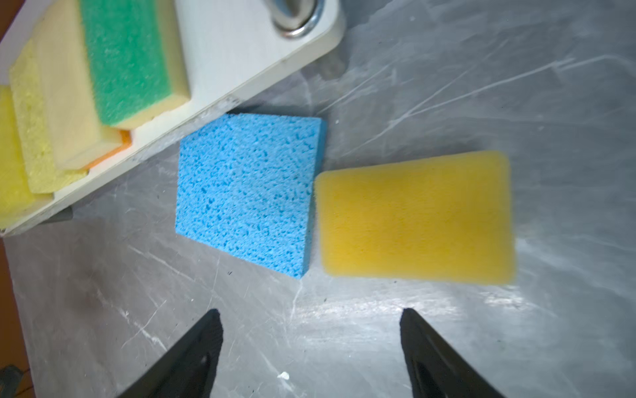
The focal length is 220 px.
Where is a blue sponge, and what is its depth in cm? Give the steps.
Position in the image: (250, 159)
Opposite edges: (237, 257), (256, 114)
Span in the image = √((256 − 237)² + (257 − 114)²) = 144 px
True span ≈ 12.1 cm
Depth = focal length × true span ÷ span in the image = 220 × 12.1 ÷ 144 = 18.5 cm
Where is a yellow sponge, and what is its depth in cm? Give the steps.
Position in the image: (416, 219)
Opposite edges: (411, 161), (418, 278)
Span in the image = √((418 − 411)² + (278 − 161)²) = 117 px
True span ≈ 6.8 cm
Depth = focal length × true span ÷ span in the image = 220 × 6.8 ÷ 117 = 12.8 cm
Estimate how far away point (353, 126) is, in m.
0.175
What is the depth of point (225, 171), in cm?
21.0
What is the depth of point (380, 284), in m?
0.174
